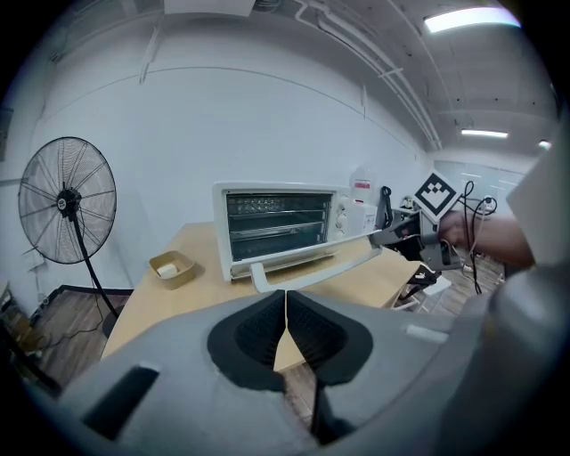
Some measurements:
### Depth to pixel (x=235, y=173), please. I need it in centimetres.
Approx. 106.5 centimetres

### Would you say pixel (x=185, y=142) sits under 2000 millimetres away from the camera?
Yes

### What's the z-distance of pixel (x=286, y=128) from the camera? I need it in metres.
Approx. 1.129 metres

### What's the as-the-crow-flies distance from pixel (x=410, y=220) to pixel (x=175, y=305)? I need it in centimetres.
Approx. 53.2 centimetres

